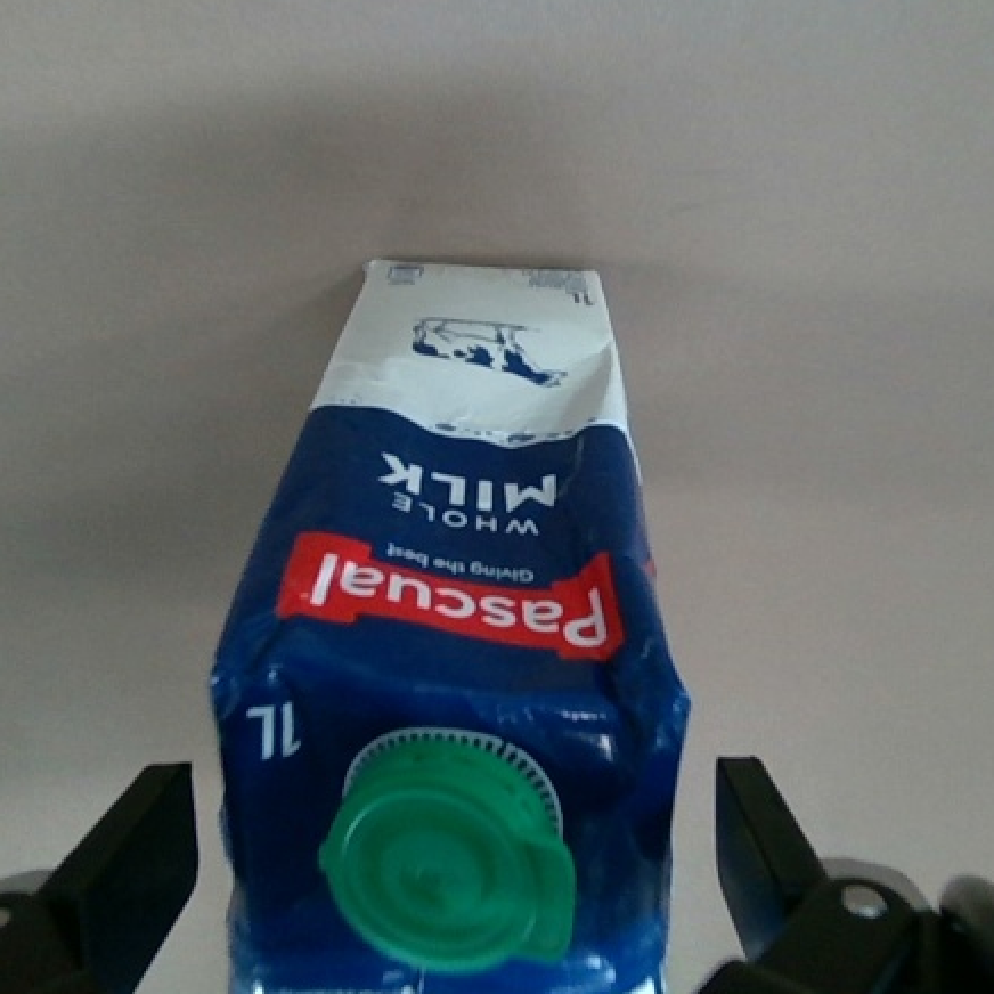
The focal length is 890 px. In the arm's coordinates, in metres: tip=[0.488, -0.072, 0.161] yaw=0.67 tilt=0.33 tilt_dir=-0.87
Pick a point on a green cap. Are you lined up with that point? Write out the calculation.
Green cap: pixel (445, 858)
Going straight down, the gripper lands at: (472, 422)
Error right in the picture ≈ 0.000 m
Error up in the picture ≈ 0.024 m (as if seen from straight overhead; perspective puts the point's pixel below the landing spot)
Picture right, in the arm's axes = (cos(yaw), sin(yaw)) = (cos(0.67), sin(0.67)) = (0.784, 0.621)
Picture up, in the arm's axes = (-sin(yaw), cos(yaw)) = (-0.621, 0.784)
Move = error right × picture right + error up × picture up = 0.000 × (0.784, 0.621) + 0.024 × (-0.621, 0.784) = (-0.015, 0.019) m
Target = tip + move = (0.488, -0.072) + (-0.015, 0.019) = (0.473, -0.053) m
Distance to move = √((-0.015)² + 0.019²) = 0.024 m
Lined up (within 0.02 m)? 0.024 ≥ 0.02, so no
